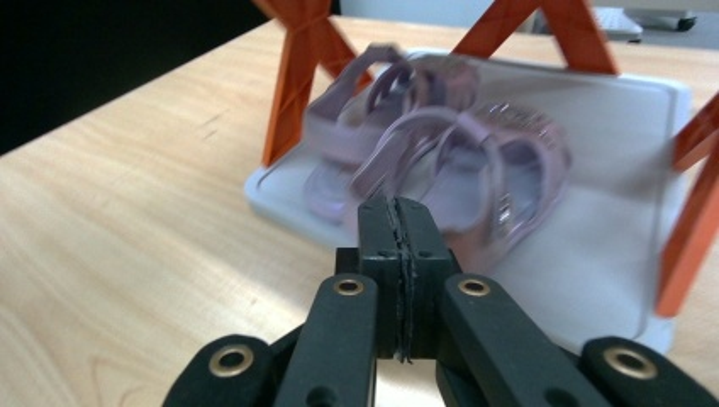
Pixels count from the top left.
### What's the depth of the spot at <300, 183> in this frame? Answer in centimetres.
24.6

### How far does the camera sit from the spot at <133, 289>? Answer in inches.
8.3

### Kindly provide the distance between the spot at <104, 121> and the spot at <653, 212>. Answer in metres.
0.460

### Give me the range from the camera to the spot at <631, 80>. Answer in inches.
11.4

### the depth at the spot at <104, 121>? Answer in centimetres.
37.1

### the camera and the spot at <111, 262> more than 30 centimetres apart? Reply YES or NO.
NO

